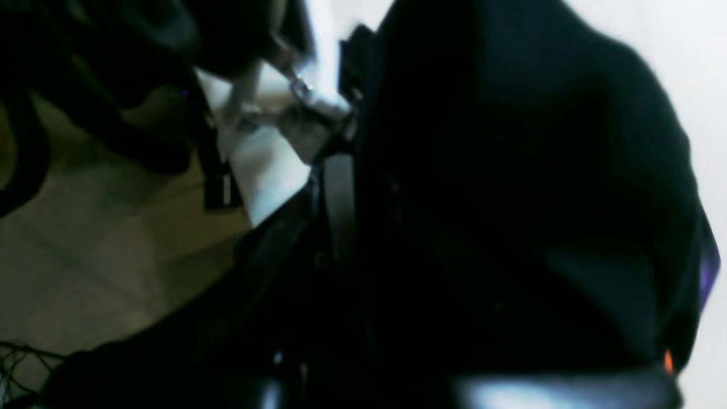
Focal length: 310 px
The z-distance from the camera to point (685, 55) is 239mm.
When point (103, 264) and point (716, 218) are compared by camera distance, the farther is point (103, 264).
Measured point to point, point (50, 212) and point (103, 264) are 265mm apart.
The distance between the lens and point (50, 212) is 1006mm.
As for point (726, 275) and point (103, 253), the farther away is point (103, 253).
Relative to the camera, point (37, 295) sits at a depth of 952mm.
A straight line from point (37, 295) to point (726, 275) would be 1484mm long.
